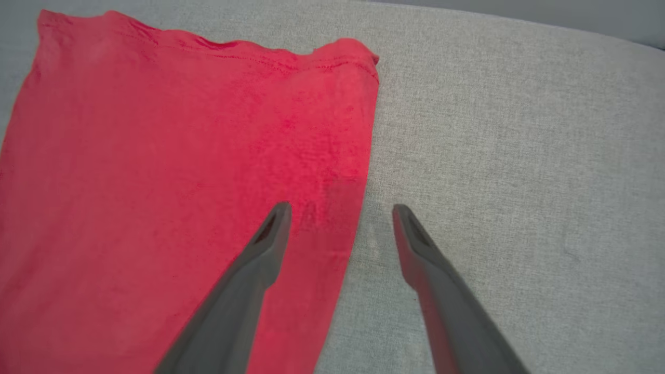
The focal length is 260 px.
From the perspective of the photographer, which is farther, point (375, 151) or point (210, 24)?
point (210, 24)

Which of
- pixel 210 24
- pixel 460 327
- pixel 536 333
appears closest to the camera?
pixel 460 327

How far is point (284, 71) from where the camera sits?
0.640 ft

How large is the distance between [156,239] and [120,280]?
0.134ft

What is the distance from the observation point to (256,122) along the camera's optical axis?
0.192 meters

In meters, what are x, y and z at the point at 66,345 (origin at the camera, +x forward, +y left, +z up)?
(0.183, 0.205, -0.124)

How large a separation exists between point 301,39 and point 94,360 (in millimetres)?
298

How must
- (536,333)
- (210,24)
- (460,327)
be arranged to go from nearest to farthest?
(460,327), (536,333), (210,24)

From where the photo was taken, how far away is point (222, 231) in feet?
0.612

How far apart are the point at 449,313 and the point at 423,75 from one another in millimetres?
182

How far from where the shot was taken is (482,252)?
7.08 inches

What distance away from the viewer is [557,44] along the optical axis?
20.0 cm

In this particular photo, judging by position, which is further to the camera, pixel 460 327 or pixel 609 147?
pixel 609 147

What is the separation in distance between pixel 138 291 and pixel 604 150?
14.54 inches

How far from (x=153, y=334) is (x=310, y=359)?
0.118m

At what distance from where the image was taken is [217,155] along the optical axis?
7.56 inches

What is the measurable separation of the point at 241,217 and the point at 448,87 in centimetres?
18.5

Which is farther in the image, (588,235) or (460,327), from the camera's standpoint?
(588,235)

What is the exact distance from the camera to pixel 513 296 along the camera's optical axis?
0.583ft

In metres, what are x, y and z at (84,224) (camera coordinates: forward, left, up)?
(0.190, 0.192, -0.030)

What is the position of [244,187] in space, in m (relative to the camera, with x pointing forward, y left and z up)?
(0.189, 0.064, -0.001)

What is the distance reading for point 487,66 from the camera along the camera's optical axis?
19.6cm

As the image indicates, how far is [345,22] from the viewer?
0.681ft
